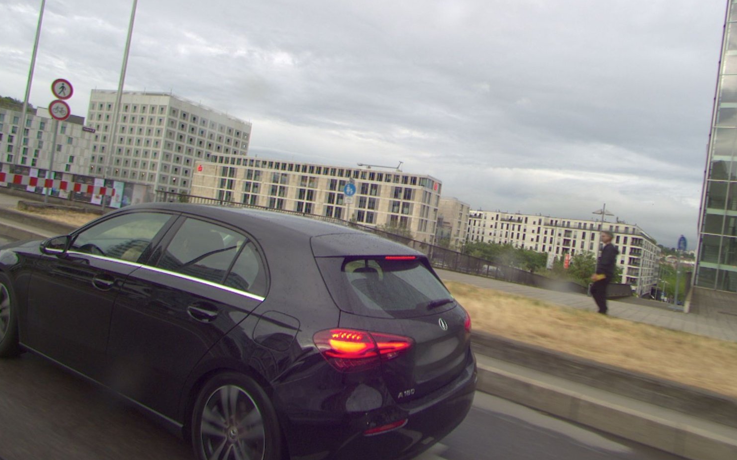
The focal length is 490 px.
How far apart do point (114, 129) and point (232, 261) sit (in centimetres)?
1702

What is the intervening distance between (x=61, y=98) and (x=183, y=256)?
14.6 m

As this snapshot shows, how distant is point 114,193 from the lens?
54.9 feet

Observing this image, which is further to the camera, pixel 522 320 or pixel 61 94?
pixel 61 94

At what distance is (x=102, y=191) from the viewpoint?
1640 cm

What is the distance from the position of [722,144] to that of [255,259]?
4404 cm

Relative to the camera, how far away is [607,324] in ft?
24.7

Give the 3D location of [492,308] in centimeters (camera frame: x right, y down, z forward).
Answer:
(178, 109, 695)

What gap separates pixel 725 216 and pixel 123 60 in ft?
120

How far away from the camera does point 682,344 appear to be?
691cm

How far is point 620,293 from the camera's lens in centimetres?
4078

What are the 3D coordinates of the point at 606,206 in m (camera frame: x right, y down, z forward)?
(16.90, -1.63, 33.67)

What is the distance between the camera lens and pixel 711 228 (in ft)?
116

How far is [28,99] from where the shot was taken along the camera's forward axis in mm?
20732

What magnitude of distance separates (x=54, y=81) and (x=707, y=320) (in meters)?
21.3

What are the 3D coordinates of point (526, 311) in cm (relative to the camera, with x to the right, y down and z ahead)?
(245, 121, 744)

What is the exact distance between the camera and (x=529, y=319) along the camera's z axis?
6.66 metres

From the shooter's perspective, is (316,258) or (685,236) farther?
(685,236)

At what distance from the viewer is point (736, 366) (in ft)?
18.3

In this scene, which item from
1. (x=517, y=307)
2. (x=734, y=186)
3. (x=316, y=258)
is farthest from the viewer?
(x=734, y=186)

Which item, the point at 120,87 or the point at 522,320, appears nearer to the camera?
the point at 522,320

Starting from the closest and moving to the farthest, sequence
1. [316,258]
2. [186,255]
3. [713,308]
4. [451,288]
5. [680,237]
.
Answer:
1. [316,258]
2. [451,288]
3. [186,255]
4. [680,237]
5. [713,308]

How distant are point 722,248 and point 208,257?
127ft
